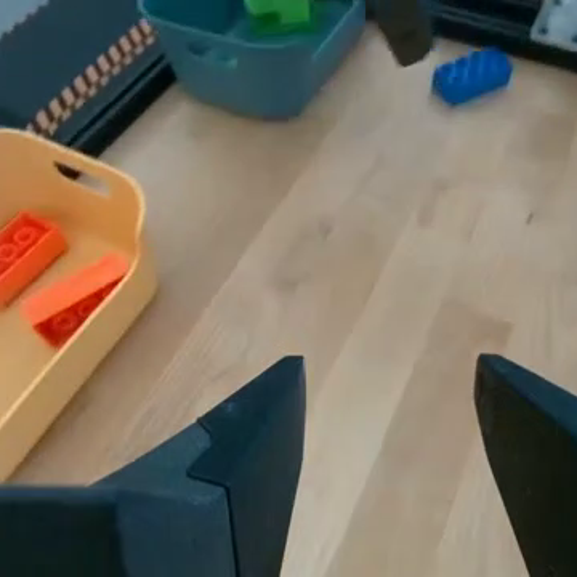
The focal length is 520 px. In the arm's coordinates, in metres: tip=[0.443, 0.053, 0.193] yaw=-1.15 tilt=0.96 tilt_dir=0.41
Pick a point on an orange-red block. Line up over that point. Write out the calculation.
Orange-red block: pixel (63, 303)
Going straight down, the gripper lands at: (357, 543)
Gap right in the picture: about -0.175 m
Gap up in the picture: about 0.123 m
Picture right, in the arm's axes = (cos(yaw), sin(yaw)) = (cos(-1.15), sin(-1.15)) = (0.408, -0.913)
Picture up, in the arm's axes = (-sin(yaw), cos(yaw)) = (0.913, 0.408)
Move = gap right * picture right + gap up * picture up = -0.175 * (0.408, -0.913) + 0.123 * (0.913, 0.408) = (0.041, 0.210) m
New position = tip + move = (0.443, 0.053) + (0.041, 0.210) = (0.484, 0.263) m
Distance to move = sqrt(0.041^2 + 0.210^2) = 0.214 m
Lined up before moving (within 0.02 m)? 0.214 >= 0.02, so no
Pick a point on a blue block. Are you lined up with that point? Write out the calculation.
Blue block: pixel (470, 77)
Going straight down, the gripper lands at: (357, 543)
Gap right in the picture: about 0.099 m
Gap up in the picture: about 0.356 m
Picture right, in the arm's axes = (cos(yaw), sin(yaw)) = (cos(-1.15), sin(-1.15)) = (0.408, -0.913)
Picture up, in the arm's axes = (-sin(yaw), cos(yaw)) = (0.913, 0.408)
Move = gap right * picture right + gap up * picture up = 0.099 * (0.408, -0.913) + 0.356 * (0.913, 0.408) = (0.365, 0.055) m
New position = tip + move = (0.443, 0.053) + (0.365, 0.055) = (0.808, 0.108) m
Distance to move = sqrt(0.365^2 + 0.055^2) = 0.369 m
Lined up (within 0.02 m)? 0.369 >= 0.02, so no
